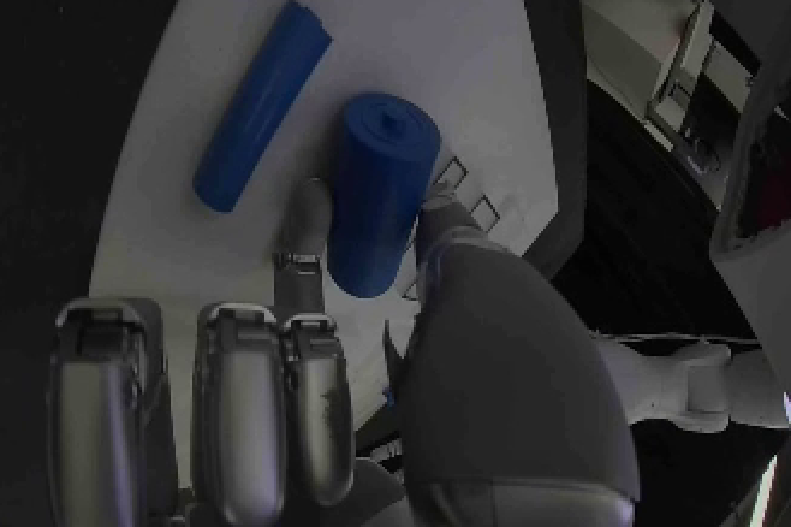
What's the blue rod's width? [millimetres] 16 millimetres
Estimate the actual length of the blue rod. [millimetres] 53 millimetres
Tell which is farther away: the blue cylinder or the blue rod. the blue cylinder
